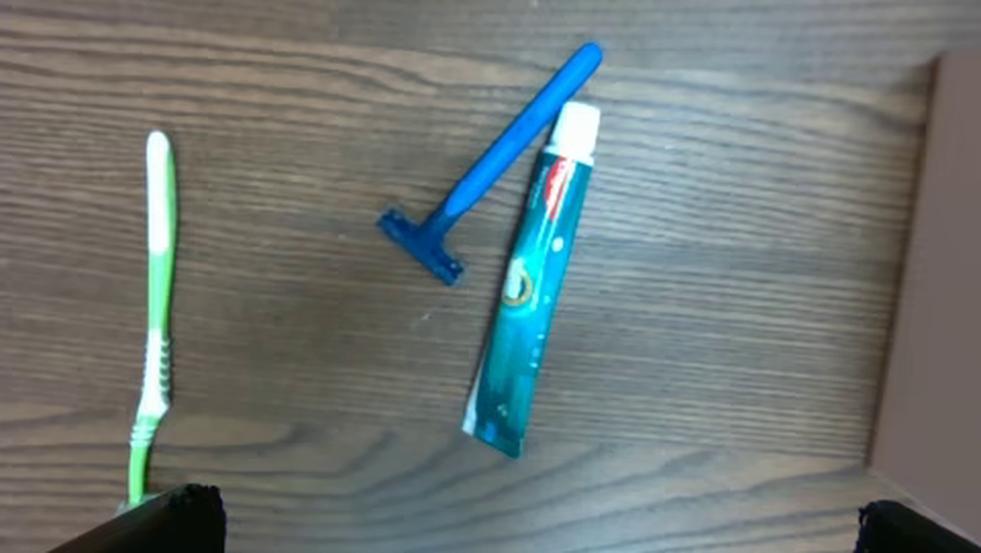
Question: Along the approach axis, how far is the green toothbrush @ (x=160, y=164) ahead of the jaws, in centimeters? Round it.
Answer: 19

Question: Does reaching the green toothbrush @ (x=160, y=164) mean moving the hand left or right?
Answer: left

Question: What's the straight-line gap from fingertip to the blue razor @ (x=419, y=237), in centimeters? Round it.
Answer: 19

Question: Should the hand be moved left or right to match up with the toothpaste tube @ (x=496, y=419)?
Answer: left

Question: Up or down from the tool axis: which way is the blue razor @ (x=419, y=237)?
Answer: down

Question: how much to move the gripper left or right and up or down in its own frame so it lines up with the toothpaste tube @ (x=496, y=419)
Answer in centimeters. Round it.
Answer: left by 2, down by 10

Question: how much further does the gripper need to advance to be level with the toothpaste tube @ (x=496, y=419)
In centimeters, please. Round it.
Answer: 15

